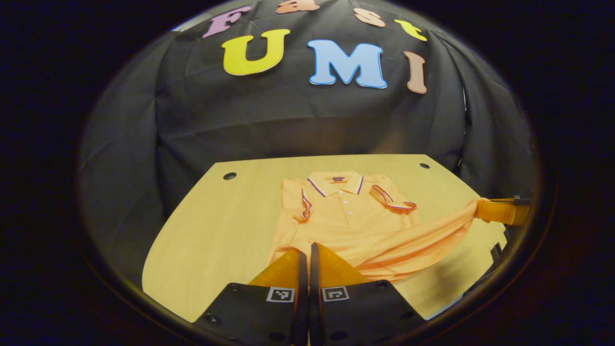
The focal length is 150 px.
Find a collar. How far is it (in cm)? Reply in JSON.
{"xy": [321, 179], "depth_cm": 48.9}
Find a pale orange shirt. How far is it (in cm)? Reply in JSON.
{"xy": [349, 212], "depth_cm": 35.8}
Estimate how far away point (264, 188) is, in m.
0.474
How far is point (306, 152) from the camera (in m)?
0.715
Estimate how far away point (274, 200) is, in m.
0.419
